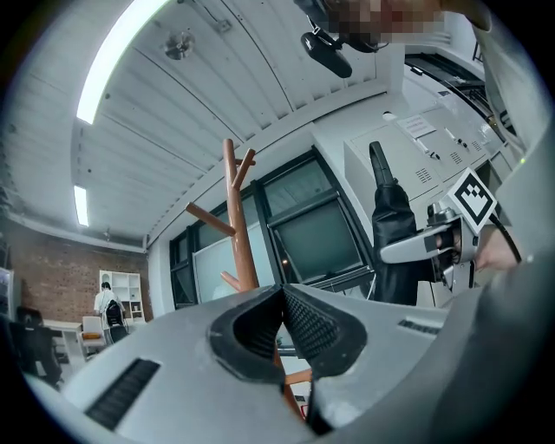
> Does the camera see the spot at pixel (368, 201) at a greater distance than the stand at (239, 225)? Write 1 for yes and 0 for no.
1
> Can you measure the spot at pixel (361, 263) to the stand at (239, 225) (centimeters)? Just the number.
142.7
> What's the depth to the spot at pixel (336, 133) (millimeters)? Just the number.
1172
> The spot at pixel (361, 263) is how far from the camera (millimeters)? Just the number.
1217
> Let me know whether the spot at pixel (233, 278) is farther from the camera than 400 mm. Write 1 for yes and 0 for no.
0
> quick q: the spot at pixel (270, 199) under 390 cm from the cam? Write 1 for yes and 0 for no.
1
